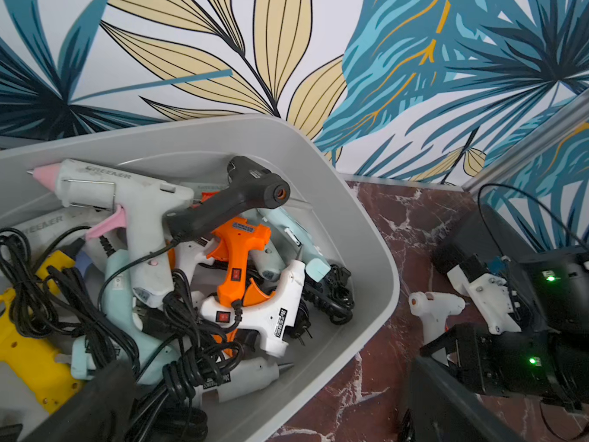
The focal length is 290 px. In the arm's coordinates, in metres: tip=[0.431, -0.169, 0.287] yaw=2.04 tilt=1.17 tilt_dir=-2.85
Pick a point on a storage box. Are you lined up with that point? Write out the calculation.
Storage box: pixel (371, 236)
Spot straight below the gripper: (174, 421)
Offset right in the image ≈ 0.226 m
Offset up in the image ≈ 0.203 m
Image right, in the arm's axes = (cos(yaw), sin(yaw)) = (cos(2.04), sin(2.04)) = (-0.452, 0.892)
Image up, in the arm's axes = (-sin(yaw), cos(yaw)) = (-0.892, -0.452)
Move = offset right × image right + offset up × image up = 0.226 × (-0.452, 0.892) + 0.203 × (-0.892, -0.452) = (-0.283, 0.110) m
Goal = tip + move = (0.431, -0.169) + (-0.283, 0.110) = (0.148, -0.059) m
Length of the move = √((-0.283)² + 0.110²) = 0.304 m
Lined up (within 0.02 m)? 0.304 ≥ 0.02, so no
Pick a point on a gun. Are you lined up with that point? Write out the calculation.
Gun: pixel (435, 308)
Spot straight below the gripper: (174, 421)
Offset right in the image ≈ 0.346 m
Offset up in the image ≈ 0.133 m
Image right, in the arm's axes = (cos(yaw), sin(yaw)) = (cos(2.04), sin(2.04)) = (-0.452, 0.892)
Image up, in the arm's axes = (-sin(yaw), cos(yaw)) = (-0.892, -0.452)
Move = offset right × image right + offset up × image up = 0.346 × (-0.452, 0.892) + 0.133 × (-0.892, -0.452) = (-0.275, 0.249) m
Goal = tip + move = (0.431, -0.169) + (-0.275, 0.249) = (0.156, 0.080) m
Length of the move = √((-0.275)² + 0.249²) = 0.371 m
Lined up (within 0.02 m)? 0.371 ≥ 0.02, so no
